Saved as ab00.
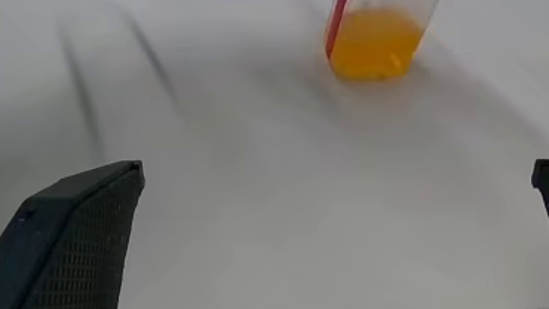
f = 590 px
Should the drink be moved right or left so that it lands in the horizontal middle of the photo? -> Left.
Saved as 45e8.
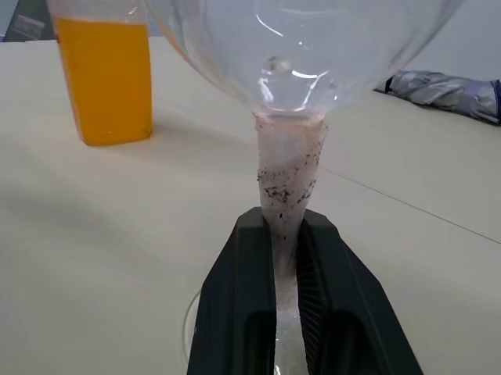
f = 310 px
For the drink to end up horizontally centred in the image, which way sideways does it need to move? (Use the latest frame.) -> Right.
